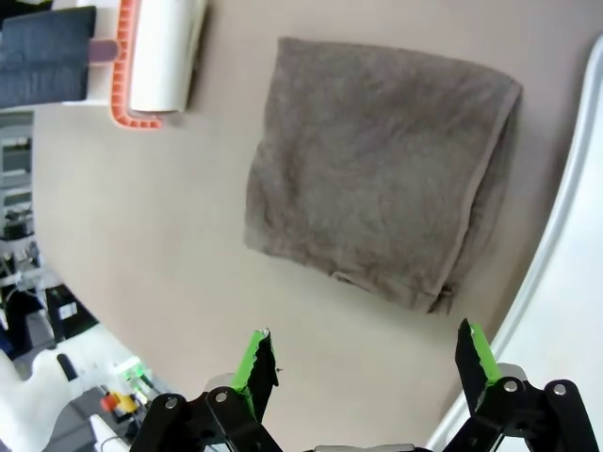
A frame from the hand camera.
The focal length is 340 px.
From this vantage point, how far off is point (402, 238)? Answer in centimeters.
20.1
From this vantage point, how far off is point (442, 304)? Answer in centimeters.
19.5
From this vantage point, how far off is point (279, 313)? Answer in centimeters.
28.0
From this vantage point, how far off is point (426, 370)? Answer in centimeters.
22.4
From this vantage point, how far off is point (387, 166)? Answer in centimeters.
19.7
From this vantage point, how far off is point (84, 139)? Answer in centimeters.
39.6
